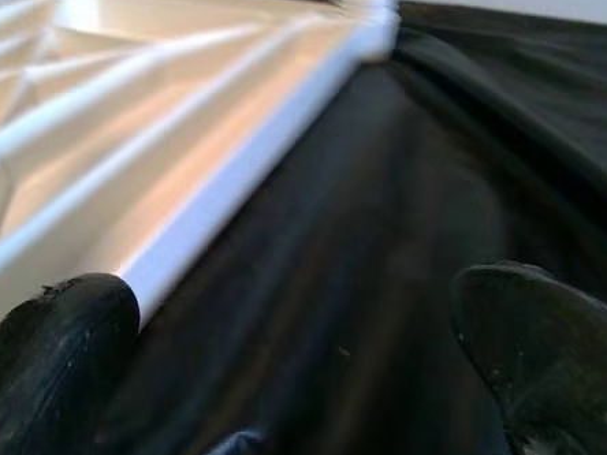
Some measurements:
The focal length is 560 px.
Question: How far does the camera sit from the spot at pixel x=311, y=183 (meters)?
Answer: 0.30 m

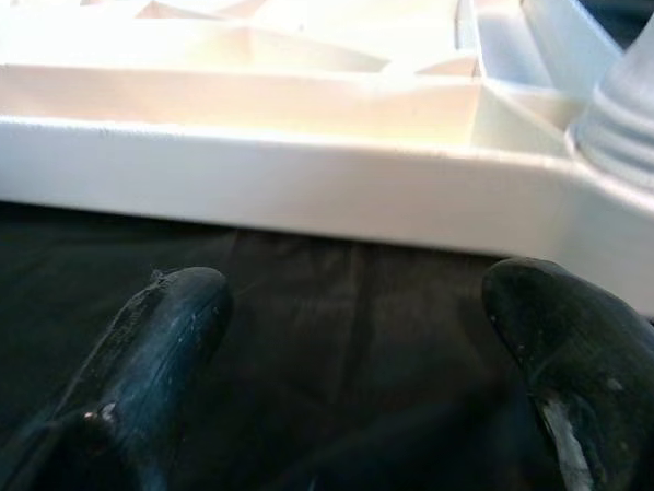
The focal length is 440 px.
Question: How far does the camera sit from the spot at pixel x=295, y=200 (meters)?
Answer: 0.14 m

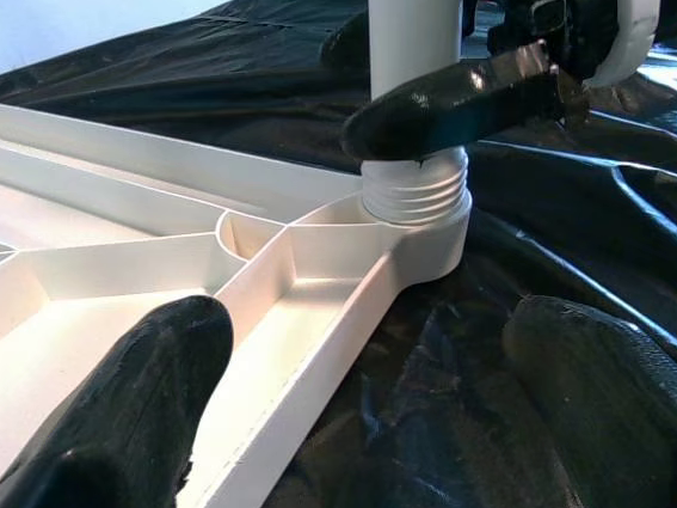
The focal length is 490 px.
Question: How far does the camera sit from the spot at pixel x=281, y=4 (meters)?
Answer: 0.74 m

